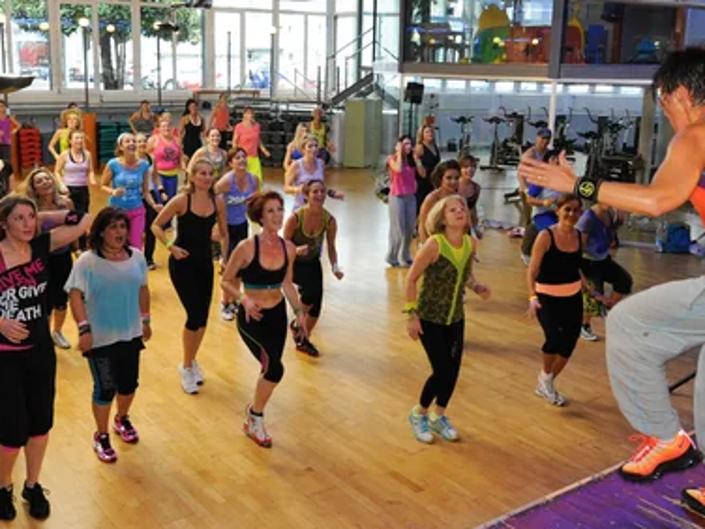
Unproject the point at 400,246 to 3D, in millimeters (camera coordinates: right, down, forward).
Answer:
(512, -196, 8478)

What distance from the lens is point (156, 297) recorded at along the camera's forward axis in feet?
23.6

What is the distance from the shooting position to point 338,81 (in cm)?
2017

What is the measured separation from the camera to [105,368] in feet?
12.6

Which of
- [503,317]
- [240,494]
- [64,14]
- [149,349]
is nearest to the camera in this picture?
[240,494]

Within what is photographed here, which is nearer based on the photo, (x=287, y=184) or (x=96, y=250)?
(x=96, y=250)

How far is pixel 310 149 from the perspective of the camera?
6987 mm

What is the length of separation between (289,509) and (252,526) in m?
0.22

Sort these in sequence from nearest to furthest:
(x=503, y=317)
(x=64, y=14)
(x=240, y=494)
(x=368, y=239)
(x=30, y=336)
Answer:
1. (x=30, y=336)
2. (x=240, y=494)
3. (x=503, y=317)
4. (x=368, y=239)
5. (x=64, y=14)

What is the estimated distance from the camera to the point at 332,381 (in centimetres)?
536

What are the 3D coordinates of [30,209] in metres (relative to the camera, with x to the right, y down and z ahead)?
(-1.37, -0.24, 3.30)

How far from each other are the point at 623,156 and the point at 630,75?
129 centimetres

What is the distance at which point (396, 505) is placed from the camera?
3.85 m

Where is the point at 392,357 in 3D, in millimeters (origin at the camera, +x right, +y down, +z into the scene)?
(295, 683, 5862)

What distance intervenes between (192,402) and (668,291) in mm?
3246

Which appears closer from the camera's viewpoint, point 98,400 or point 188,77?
point 98,400

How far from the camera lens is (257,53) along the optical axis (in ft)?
67.2

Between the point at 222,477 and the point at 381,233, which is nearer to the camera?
the point at 222,477

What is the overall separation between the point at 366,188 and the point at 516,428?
9710 mm

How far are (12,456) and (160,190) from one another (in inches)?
169

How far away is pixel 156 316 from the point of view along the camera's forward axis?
664cm

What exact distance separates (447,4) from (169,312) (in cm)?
1031

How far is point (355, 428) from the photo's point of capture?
467 centimetres
